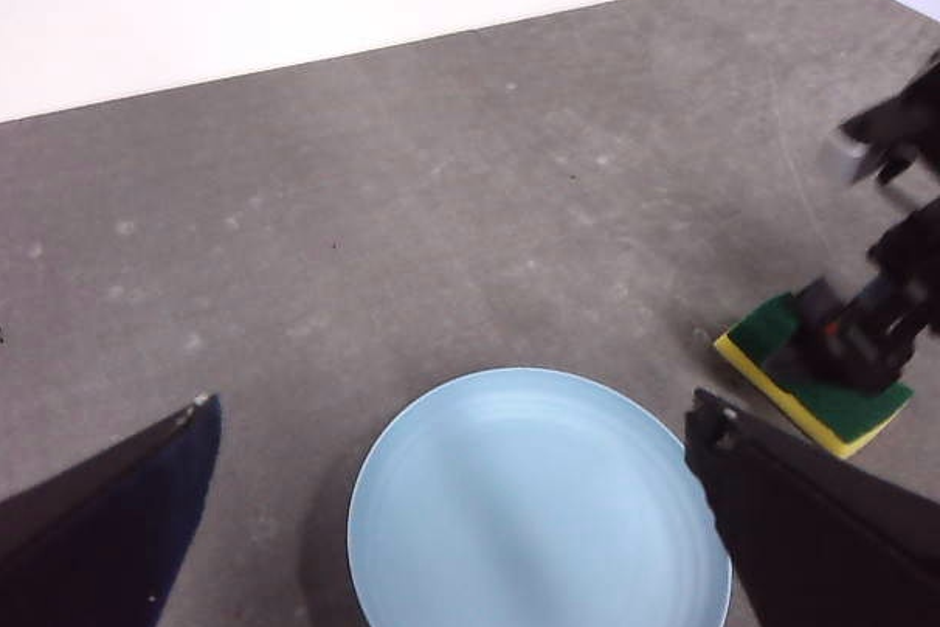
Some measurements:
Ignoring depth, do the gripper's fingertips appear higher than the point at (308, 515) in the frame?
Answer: Yes.
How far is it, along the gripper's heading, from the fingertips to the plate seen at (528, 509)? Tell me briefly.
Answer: Roughly 21.6 centimetres ahead of the tips.
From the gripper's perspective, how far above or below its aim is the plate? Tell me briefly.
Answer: Go 19.6 centimetres down.
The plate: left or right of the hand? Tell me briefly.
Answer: Right, no doubt.
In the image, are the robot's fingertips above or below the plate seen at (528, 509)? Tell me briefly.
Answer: In the image, the robot's fingertips are above the plate seen at (528, 509).
